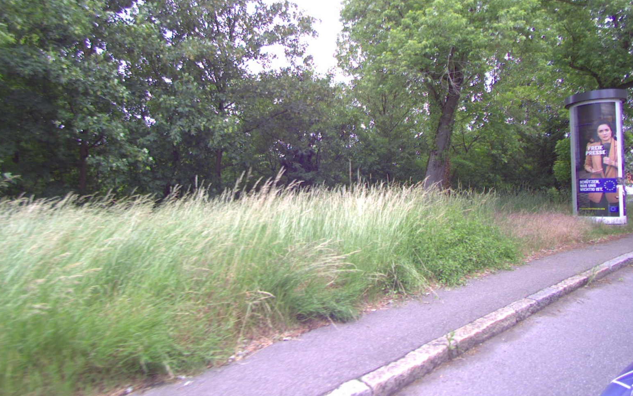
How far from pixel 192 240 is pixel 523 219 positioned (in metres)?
7.71

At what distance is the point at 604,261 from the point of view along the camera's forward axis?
282 inches

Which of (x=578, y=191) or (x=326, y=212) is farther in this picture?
(x=578, y=191)

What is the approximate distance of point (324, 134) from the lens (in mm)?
21850

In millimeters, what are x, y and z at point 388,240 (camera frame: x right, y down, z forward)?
(1146, 651, 6614)

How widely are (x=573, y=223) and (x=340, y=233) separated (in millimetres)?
7315

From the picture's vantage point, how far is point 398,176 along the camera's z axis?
26.4 metres

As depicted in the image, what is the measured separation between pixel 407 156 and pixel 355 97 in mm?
6852

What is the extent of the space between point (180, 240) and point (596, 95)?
42.5 feet

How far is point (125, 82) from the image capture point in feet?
42.9

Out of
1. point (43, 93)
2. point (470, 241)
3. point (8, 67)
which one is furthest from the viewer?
point (43, 93)

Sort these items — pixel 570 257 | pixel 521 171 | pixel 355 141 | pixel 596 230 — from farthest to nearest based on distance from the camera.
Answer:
pixel 355 141, pixel 521 171, pixel 596 230, pixel 570 257

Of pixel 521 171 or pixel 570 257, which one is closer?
pixel 570 257

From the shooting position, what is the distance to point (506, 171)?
23.6 meters

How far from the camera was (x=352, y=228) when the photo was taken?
5253mm

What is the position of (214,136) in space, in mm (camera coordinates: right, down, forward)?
(-3184, -1834, 12503)

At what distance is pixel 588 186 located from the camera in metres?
12.8

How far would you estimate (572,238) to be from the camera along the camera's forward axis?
9.73 metres

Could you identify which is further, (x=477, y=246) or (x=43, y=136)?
(x=43, y=136)

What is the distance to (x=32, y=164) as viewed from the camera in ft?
40.7

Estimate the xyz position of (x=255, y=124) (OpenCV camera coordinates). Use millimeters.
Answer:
(-2427, -2796, 15918)

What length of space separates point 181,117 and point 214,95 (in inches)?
113

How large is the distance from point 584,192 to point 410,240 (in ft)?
31.1
